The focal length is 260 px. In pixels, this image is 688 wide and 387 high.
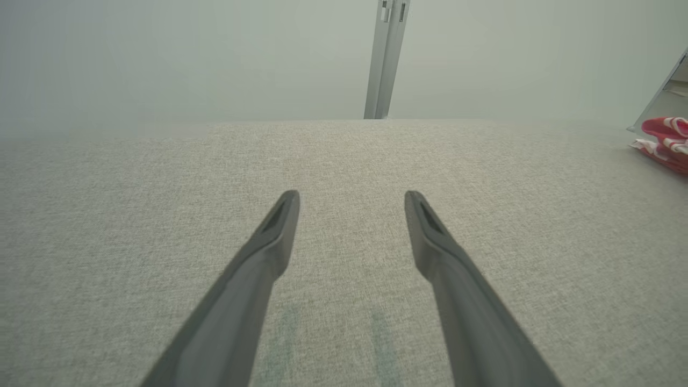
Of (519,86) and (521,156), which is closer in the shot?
(521,156)

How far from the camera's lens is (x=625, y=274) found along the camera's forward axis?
0.594ft

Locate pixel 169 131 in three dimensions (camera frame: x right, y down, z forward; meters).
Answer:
(-0.190, -0.058, 0.286)

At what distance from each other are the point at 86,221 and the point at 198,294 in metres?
0.107

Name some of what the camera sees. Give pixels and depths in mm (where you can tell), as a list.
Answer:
- grey partition post (384, 58): 616 mm
- garment (664, 140)

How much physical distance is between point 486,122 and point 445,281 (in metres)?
0.370

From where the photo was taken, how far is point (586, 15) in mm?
624

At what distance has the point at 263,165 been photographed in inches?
9.50

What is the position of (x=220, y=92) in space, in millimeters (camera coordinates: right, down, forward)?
(-267, -200, 570)

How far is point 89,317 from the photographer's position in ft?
0.415

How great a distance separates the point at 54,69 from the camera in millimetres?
459

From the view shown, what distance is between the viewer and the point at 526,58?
0.667 meters

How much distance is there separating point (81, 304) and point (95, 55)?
0.555 m

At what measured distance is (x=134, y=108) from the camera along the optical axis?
0.539m

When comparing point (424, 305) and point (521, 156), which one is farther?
point (521, 156)

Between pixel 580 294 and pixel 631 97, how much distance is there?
3.640 ft

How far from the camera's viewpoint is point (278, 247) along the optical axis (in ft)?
0.277

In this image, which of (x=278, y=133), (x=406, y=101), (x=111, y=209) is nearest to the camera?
(x=111, y=209)
